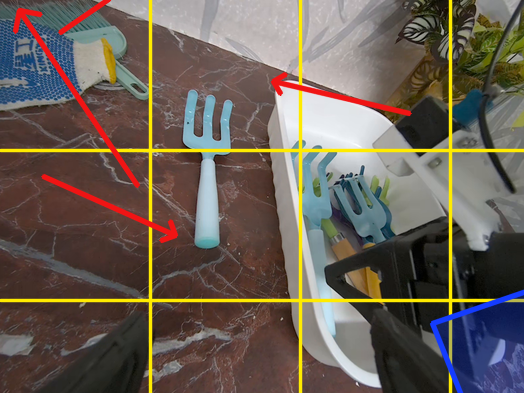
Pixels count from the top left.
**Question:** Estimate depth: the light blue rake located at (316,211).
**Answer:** The z-distance from the camera to the light blue rake located at (316,211) is 27.7 centimeters.

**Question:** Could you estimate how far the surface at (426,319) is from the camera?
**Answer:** Along the camera's viewing axis, the surface at (426,319) is 12.8 centimeters out.

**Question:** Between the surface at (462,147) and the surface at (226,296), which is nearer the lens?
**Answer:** Between the surface at (226,296) and the surface at (462,147), the one closer to the camera is the surface at (462,147).

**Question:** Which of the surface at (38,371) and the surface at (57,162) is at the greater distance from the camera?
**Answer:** Of the pair the surface at (38,371) and the surface at (57,162), the one farther out is the surface at (57,162).

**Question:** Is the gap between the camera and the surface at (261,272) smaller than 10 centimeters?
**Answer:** No.

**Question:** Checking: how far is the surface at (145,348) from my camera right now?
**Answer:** The distance between the lens and the surface at (145,348) is 9.2 centimeters.

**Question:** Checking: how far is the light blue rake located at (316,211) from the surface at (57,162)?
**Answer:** The Euclidean distance from the light blue rake located at (316,211) to the surface at (57,162) measures 28.2 centimeters.

